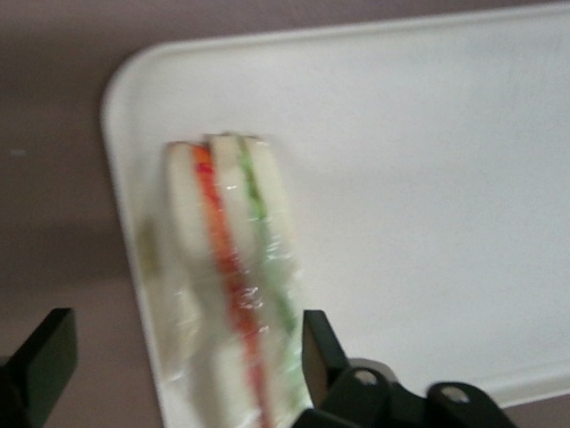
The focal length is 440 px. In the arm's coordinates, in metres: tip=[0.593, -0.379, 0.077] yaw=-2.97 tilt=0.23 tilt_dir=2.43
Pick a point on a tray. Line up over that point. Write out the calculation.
Tray: at (427, 185)
Where the gripper would land: (186, 281)
Gap right in the image ≈ 0.138 m
Gap up in the image ≈ 0.017 m
Image right, in the arm's axes = (cos(yaw), sin(yaw)) = (cos(-2.97), sin(-2.97)) = (-0.985, -0.171)
Image up, in the arm's axes = (-sin(yaw), cos(yaw)) = (0.171, -0.985)
Move = gap right × image right + gap up × image up = 0.138 × (-0.985, -0.171) + 0.017 × (0.171, -0.985) = (-0.133, -0.040) m
Goal = tip + move = (0.593, -0.379) + (-0.133, -0.040) = (0.460, -0.419) m
Distance to move = √((-0.133)² + (-0.040)²) = 0.139 m
Lined up before the move (within 0.02 m)? 0.139 ≥ 0.02, so no
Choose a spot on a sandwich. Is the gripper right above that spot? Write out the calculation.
Sandwich: at (234, 287)
Where the gripper would land: (186, 281)
Gap right in the image ≈ 0.019 m
Gap up in the image ≈ -0.001 m
Image right, in the arm's axes = (cos(yaw), sin(yaw)) = (cos(-2.97), sin(-2.97)) = (-0.985, -0.171)
Image up, in the arm's axes = (-sin(yaw), cos(yaw)) = (0.171, -0.985)
Move = gap right × image right + gap up × image up = 0.019 × (-0.985, -0.171) + (-0.001) × (0.171, -0.985) = (-0.019, -0.002) m
Goal = tip + move = (0.593, -0.379) + (-0.019, -0.002) = (0.574, -0.381) m
Distance to move = √((-0.019)² + (-0.002)²) = 0.019 m
Lined up (within 0.02 m)? 0.019 < 0.02, so yes
